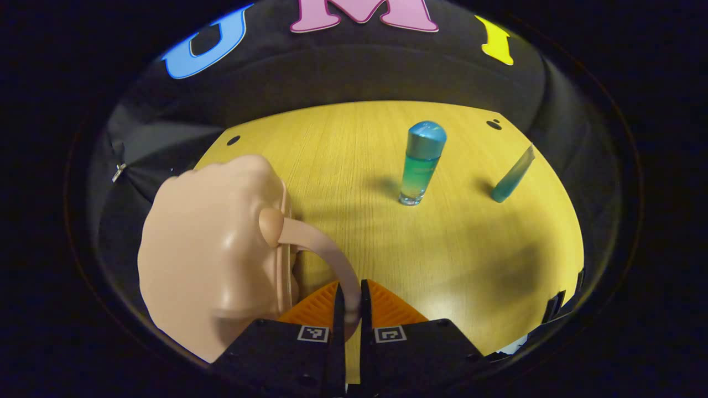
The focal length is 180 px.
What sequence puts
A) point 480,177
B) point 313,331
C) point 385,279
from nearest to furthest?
point 313,331 → point 385,279 → point 480,177

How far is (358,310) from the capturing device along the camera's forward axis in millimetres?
108

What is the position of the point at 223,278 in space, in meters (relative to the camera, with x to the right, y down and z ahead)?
(-0.098, 0.063, 0.090)

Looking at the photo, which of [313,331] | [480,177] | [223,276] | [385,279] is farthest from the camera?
[480,177]

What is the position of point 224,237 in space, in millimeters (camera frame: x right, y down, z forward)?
(-100, 30, 105)

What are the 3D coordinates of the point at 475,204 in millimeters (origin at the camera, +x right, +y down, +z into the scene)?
(192, 3, 248)

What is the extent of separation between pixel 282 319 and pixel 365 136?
37.4 cm

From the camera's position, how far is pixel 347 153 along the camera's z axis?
0.333 metres

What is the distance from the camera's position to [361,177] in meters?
0.296

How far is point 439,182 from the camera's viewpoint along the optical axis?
0.277 meters

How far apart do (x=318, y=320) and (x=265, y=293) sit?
0.190 feet

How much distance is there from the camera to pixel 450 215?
0.240m

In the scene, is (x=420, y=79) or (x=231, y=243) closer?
(x=231, y=243)

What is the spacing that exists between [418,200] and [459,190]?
0.086 m

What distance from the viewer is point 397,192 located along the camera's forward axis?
0.893ft

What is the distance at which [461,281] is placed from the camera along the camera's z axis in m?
0.185

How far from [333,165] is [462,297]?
0.320 meters

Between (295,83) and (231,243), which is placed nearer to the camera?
(231,243)

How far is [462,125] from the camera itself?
0.372 m

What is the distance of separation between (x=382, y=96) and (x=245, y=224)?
525mm

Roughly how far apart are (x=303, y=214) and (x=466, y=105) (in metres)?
0.620

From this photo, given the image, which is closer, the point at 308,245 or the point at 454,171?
the point at 308,245

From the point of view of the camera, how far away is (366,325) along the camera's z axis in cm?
7.9
